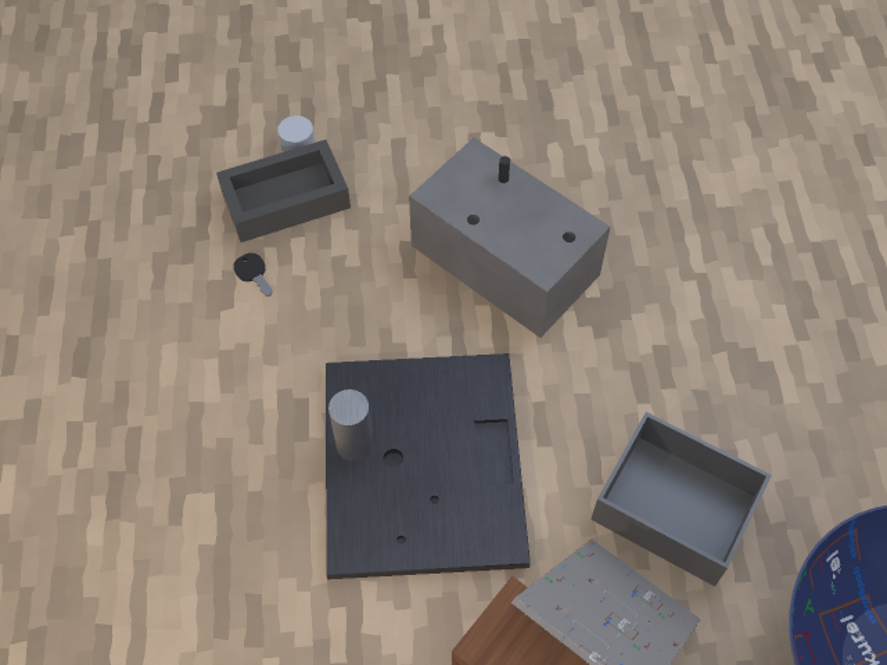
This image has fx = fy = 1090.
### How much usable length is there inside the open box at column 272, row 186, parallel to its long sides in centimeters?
7.6 centimetres

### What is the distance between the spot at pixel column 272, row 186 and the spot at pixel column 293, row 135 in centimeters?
4.7 centimetres

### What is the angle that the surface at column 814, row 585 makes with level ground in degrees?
52 degrees

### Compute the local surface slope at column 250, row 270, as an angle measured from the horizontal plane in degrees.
1 degree

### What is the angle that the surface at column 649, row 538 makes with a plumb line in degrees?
0 degrees

